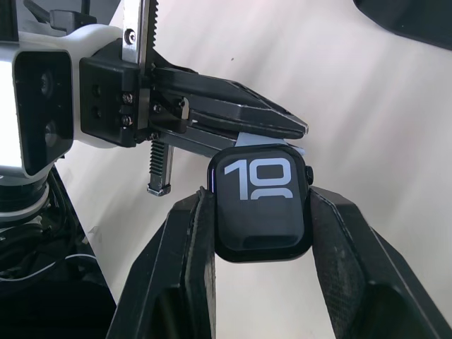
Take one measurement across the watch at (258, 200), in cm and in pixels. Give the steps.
Physical size ≈ 4.2 cm
Edges: (258, 144), (260, 261)
Size in pixels = √((260 - 258)² + (261 - 144)²) = 117 px
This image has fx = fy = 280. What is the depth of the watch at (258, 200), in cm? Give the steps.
Depth = focal length × physical size / size in pixels = 280 × 4.2 / 117 = 10.1 cm
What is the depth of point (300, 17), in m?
0.245
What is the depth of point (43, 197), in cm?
25.2
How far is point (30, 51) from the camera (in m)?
0.094
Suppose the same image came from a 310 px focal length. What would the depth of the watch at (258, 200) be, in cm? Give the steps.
Depth = focal length × physical size / size in pixels = 310 × 4.2 / 117 = 11.1 cm
